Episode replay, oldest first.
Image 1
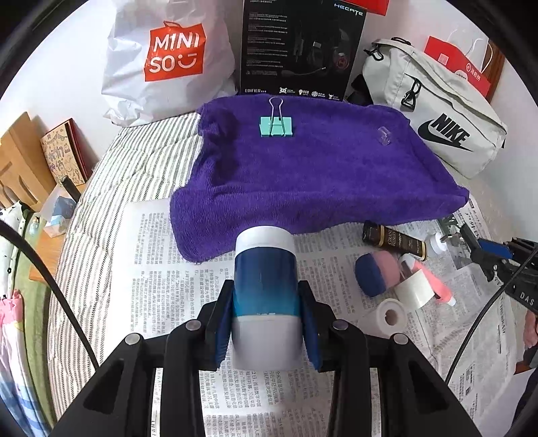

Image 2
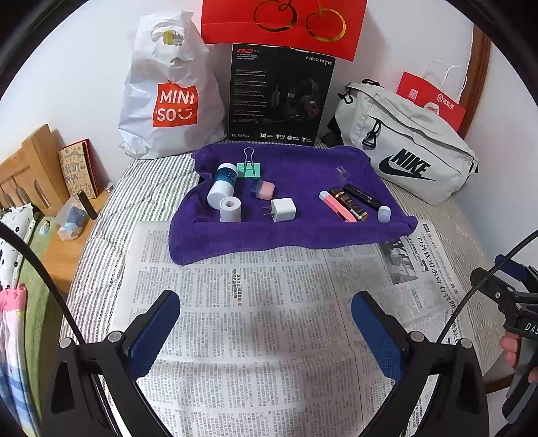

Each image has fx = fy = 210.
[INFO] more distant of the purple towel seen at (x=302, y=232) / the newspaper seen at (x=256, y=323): the purple towel
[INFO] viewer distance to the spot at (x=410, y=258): 28 cm
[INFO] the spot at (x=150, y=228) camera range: 27 cm
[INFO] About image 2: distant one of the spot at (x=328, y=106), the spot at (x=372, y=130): the spot at (x=328, y=106)
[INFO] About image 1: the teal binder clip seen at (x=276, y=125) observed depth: 24 cm
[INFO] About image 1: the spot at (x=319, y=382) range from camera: 11 cm
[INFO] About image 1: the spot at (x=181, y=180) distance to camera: 21 cm
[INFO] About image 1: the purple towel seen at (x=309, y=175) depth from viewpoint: 21 cm
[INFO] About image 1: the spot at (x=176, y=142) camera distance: 25 cm
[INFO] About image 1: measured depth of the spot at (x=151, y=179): 21 cm
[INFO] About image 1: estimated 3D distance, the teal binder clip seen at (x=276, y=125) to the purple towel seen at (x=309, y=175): 9 cm
